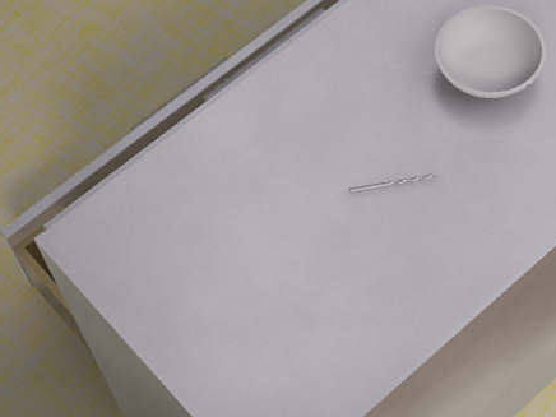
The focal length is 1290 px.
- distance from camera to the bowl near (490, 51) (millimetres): 994
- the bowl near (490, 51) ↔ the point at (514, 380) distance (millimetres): 308
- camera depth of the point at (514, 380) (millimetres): 1131
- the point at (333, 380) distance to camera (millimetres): 879
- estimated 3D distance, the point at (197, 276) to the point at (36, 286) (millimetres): 437
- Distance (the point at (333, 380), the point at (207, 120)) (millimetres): 232
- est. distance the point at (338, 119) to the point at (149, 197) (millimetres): 155
